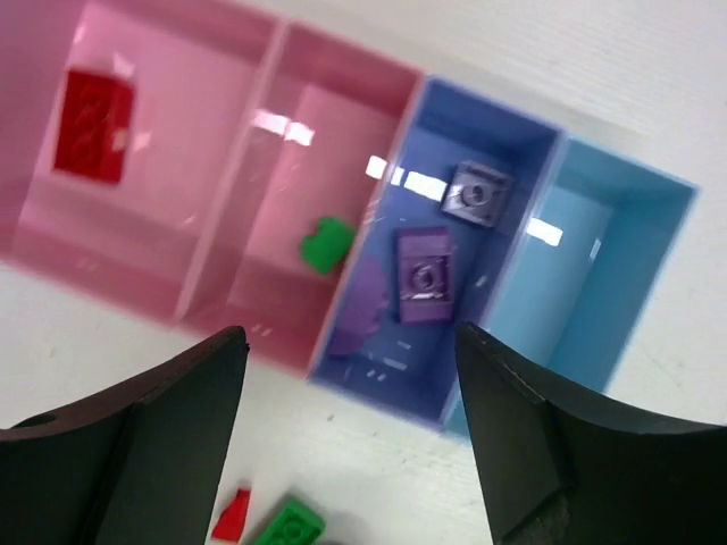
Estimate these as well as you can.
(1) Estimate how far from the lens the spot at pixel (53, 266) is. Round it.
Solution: 25 cm
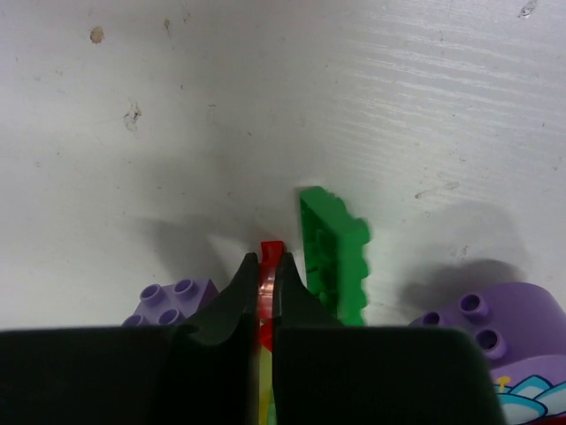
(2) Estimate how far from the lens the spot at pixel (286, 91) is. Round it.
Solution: 12 cm
